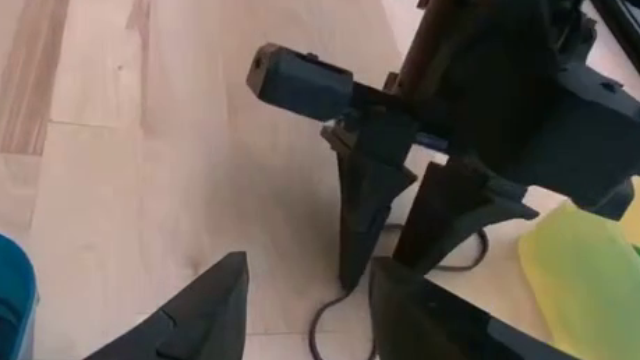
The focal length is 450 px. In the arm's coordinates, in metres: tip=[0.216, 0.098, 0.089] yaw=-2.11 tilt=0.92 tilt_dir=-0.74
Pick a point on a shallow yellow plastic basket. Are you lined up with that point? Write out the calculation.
Shallow yellow plastic basket: pixel (610, 321)
Going straight down, the gripper lands at: (235, 356)
Error right in the image ≈ 0.185 m
Error up in the image ≈ 0.021 m
Image right, in the arm's axes = (cos(yaw), sin(yaw)) = (cos(-2.11), sin(-2.11)) = (-0.513, -0.858)
Image up, in the arm's axes = (-sin(yaw), cos(yaw)) = (0.858, -0.513)
Move = error right × image right + error up × image up = 0.185 × (-0.513, -0.858) + 0.021 × (0.858, -0.513) = (-0.077, -0.170) m
Target = tip + move = (0.216, 0.098) + (-0.077, -0.170) = (0.139, -0.072) m
Length of the move = √((-0.077)² + (-0.170)²) = 0.187 m
Lined up (within 0.02 m)? 0.187 ≥ 0.02, so no
